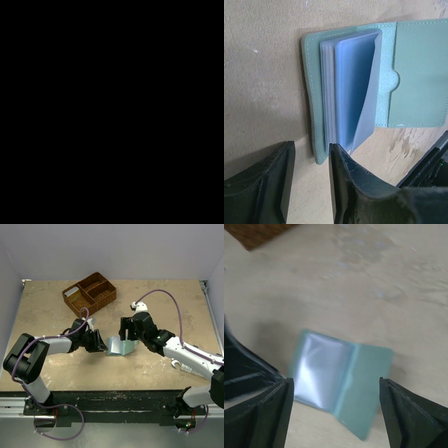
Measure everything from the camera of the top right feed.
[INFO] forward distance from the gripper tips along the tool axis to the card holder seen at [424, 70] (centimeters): 7
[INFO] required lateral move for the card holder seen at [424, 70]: right
